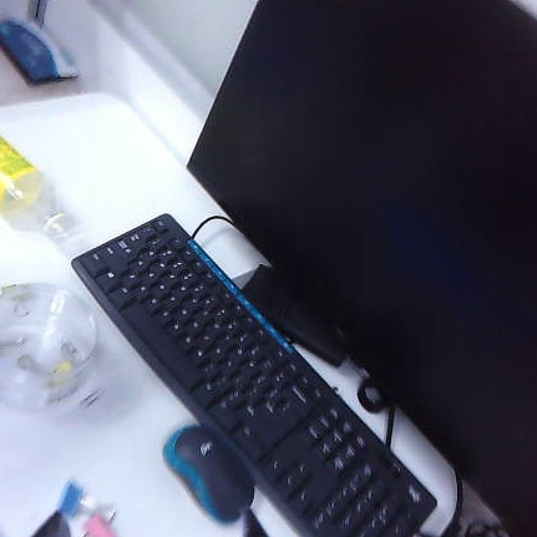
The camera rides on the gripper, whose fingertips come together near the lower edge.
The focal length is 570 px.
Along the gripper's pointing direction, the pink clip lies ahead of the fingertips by 236 millimeters.
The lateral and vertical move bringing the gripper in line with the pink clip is 90 millimeters to the left and 327 millimeters down.
